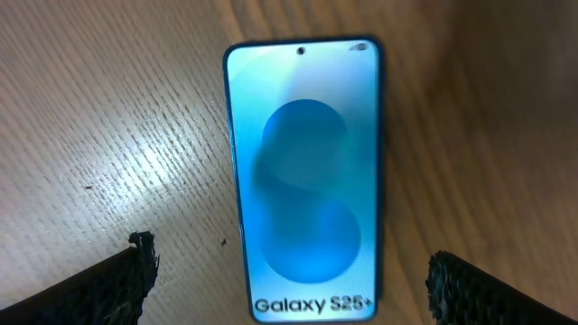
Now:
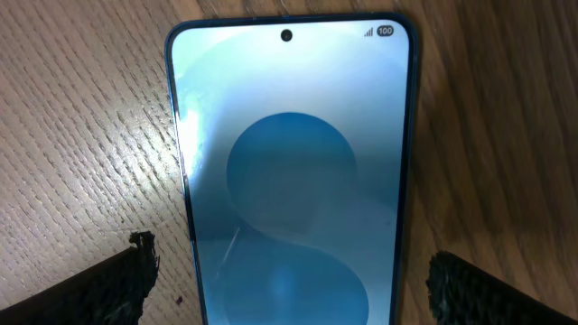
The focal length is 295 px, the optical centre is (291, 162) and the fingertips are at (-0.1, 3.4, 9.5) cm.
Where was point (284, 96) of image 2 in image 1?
[300, 88]
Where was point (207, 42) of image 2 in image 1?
[250, 57]
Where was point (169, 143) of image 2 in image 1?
[219, 124]
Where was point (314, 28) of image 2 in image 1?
[317, 46]
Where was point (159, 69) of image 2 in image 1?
[214, 75]
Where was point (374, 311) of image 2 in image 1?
[364, 239]
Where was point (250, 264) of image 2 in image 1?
[279, 210]
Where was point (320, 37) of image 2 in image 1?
[321, 51]
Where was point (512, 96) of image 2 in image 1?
[445, 87]
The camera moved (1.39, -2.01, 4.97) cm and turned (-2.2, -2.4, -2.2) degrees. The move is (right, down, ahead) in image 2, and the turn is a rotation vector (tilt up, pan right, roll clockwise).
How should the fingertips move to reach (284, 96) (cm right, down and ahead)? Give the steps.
Match in image 1: (300, 88)
Lens distortion: small
Without the rotation = (300, 88) rotated by (2.2, 2.4, 2.2) degrees = (316, 76)
Shift in x = 316 - 284 = 32 px
Pixels from centre = 316 - 291 = 25 px
Depth = (focal length · move right - pixels from centre · move ahead) / shift = (295 · 1.39 - 25 · 4.97) / 32 = (410.05 - 124.25) / 32 = 285.8 / 32 = 8.9 cm
Right of the camera = (x - centre x) · depth / focal length = (284 - 291) · 8.9 / 295 = -0.2 cm
Down from the camera = (y - centre y) · depth / focal length = (96 - 162) · 8.9 / 295 = -2.0 cm
Offset = (right, down, depth) - fingertips = (-0.2, -2.0, 8.9) - (-0.1, 3.4, 9.5) = (-0.1, -5.4, -0.6) cm
Is that point where the fingertips would close? no
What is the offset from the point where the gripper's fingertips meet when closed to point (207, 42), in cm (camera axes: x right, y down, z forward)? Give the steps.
Match in image 1: (250, 57)
Lens distortion: small
Without the rotation = (250, 57) rotated by (2.2, 2.4, 2.2) degrees = (266, 43)
Shift in x = 266 - 207 = 59 px
Pixels from centre = 266 - 291 = -25 px
Depth = (focal length · move right - pixels from centre · move ahead) / shift = (295 · 1.39 - (-25) · 4.97) / 59 = (410.05 - (-124.25)) / 59 = 534.3 / 59 = 9.1 cm
Right of the camera = (x - centre x) · depth / focal length = (207 - 291) · 9.1 / 295 = -2.6 cm
Down from the camera = (y - centre y) · depth / focal length = (42 - 162) · 9.1 / 295 = -3.7 cm
Offset = (right, down, depth) - fingertips = (-2.6, -3.7, 9.1) - (-0.1, 3.4, 9.5) = (-2.5, -7.1, -0.4) cm
Is that point where the fingertips would close? no
